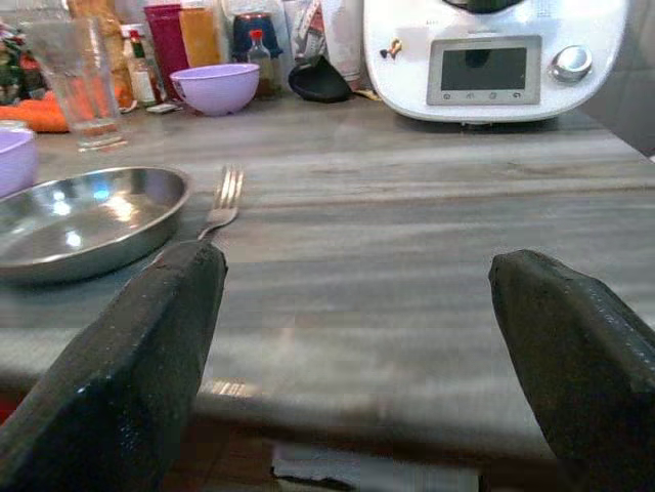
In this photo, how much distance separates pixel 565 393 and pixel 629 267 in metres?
0.192

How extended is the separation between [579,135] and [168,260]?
1.509 feet

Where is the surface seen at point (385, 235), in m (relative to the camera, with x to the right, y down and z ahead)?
(0.039, -0.003, 0.274)

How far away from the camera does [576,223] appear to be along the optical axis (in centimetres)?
26.6

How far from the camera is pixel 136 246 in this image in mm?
263

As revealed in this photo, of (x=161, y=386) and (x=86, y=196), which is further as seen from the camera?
(x=86, y=196)

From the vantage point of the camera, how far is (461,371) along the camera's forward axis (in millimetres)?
168

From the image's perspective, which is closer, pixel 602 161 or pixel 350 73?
pixel 602 161

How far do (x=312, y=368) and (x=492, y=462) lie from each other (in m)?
0.075

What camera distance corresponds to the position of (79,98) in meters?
0.505

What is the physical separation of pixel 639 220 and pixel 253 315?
0.815 feet

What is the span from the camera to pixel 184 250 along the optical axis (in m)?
0.089

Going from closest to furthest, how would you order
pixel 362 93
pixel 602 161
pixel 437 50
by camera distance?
pixel 602 161
pixel 437 50
pixel 362 93

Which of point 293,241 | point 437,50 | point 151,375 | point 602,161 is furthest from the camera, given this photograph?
point 437,50

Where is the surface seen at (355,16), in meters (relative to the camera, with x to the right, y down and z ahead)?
(0.048, -0.356, 0.661)

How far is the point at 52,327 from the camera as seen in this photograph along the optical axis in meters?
0.217

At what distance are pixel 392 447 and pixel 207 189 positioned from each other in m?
0.281

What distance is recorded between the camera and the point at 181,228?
0.302m

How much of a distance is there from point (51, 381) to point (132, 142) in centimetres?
55.2

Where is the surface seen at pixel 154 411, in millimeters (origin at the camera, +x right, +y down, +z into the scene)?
(-27, 26, 64)

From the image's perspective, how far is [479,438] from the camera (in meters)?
0.144

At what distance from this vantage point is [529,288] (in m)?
0.085
